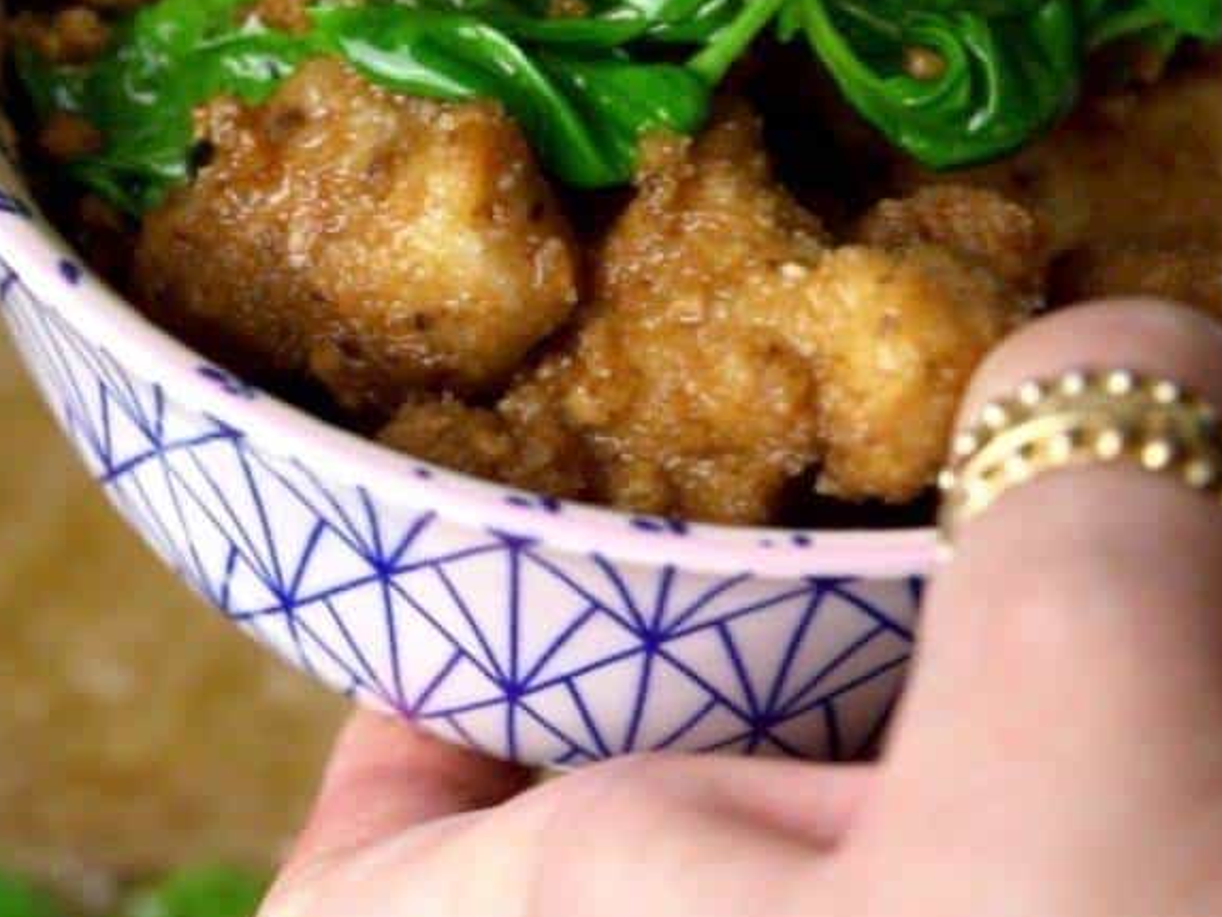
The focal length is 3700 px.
Give me the depth of the breaded chicken chunk at <751, 346>. Reply in plain English.
Looks like 292 mm.
Camera-to-gold ring at <1097, 438> range? Reply in plain English.
I'd estimate 252 mm.
I want to know how far the spot at pixel <579, 92> is from the camera. Reply in plain English.
Roughly 302 mm from the viewpoint.
how far away is the breaded chicken chunk at <751, 346> from the spot at pixel <579, 92>
Reply in plain English.
Just about 26 mm.
Depth of the spot at pixel <611, 212> from the viewer? Reply in plain English.
Estimated at 307 mm.
In this picture, how far from the camera is the spot at pixel <487, 199>? Reply in plain English.
I'd say 293 mm.
camera to the spot at pixel <1084, 468> distance pls
Reply in plain English.
Around 251 mm.
